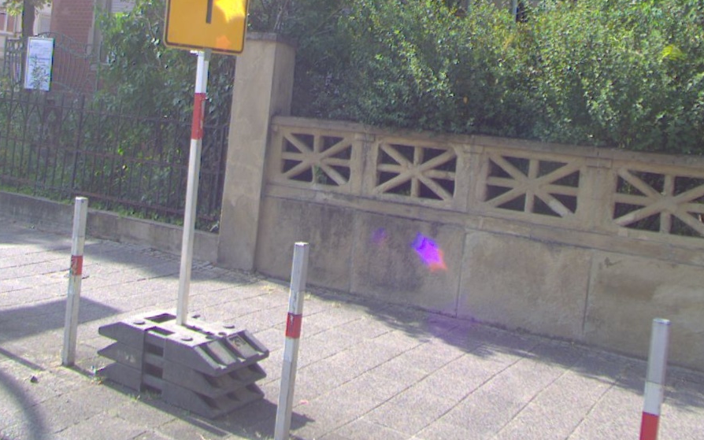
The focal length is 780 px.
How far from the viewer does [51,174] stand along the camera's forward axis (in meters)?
9.24

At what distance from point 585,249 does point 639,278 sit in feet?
1.28

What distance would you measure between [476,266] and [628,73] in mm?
1859

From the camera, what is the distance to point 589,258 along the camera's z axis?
570 centimetres

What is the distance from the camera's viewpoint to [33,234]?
7673 mm

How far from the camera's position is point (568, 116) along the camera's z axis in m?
5.74

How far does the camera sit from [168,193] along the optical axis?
25.5 feet

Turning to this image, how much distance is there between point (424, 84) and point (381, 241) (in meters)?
1.27

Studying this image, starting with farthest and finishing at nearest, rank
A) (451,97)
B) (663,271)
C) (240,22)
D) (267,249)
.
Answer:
(267,249)
(451,97)
(663,271)
(240,22)

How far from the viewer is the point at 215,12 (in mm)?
3792

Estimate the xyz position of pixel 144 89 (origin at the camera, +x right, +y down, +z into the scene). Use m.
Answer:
(-2.28, -1.37, 8.29)

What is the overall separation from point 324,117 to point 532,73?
211 centimetres

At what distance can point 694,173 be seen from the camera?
539 cm

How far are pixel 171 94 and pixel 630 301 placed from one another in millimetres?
4865

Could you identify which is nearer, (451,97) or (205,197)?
(451,97)

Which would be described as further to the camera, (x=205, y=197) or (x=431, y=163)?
(x=205, y=197)

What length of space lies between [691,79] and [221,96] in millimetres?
3965

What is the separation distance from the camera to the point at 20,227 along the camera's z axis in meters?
8.01

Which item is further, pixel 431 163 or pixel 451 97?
pixel 431 163

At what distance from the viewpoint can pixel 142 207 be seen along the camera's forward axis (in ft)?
25.1

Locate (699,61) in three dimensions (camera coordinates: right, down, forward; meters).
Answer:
(2.48, -1.11, 5.68)

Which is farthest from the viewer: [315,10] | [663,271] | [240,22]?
[315,10]

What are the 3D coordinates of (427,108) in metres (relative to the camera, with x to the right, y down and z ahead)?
(0.58, -0.85, 6.15)
